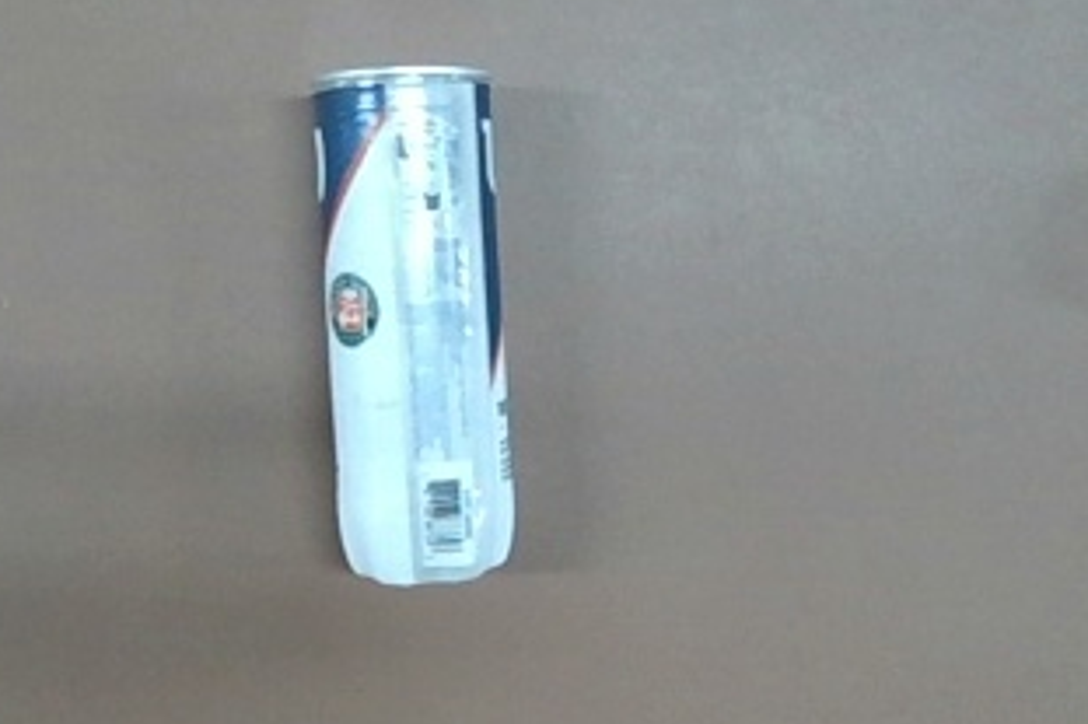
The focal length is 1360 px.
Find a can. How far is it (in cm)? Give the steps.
Location: (404, 131)
Endpoints: (398, 66), (430, 583)
Span in the image = √((430 − 398)² + (583 − 66)²) = 518 px
Actual span ≈ 20.9 cm
Depth = focal length × actual span ÷ span in the image = 1360 × 20.9 ÷ 518 = 54.9 cm
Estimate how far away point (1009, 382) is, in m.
0.609
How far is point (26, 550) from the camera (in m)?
0.623
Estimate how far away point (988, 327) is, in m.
0.605
